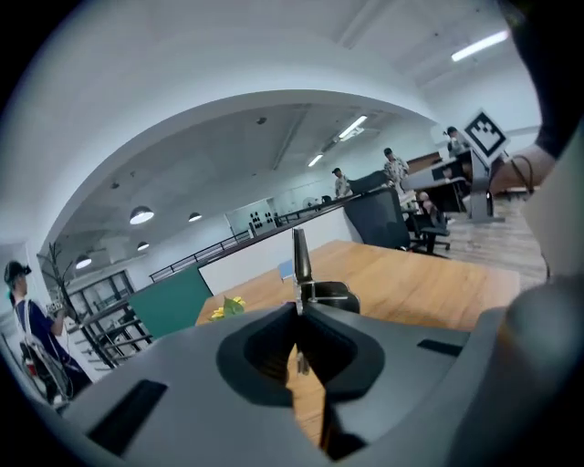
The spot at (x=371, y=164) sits 408.5 cm from the camera.
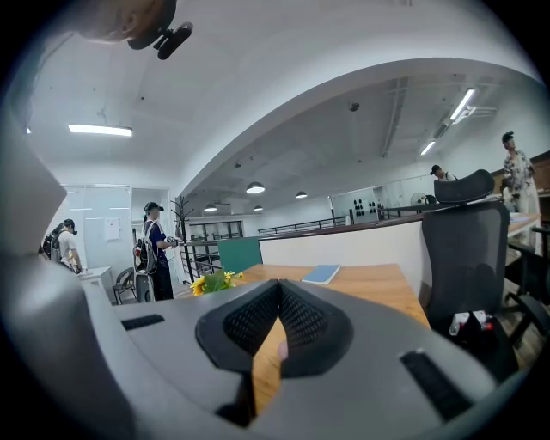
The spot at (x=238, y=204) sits 506.7 cm from the camera.
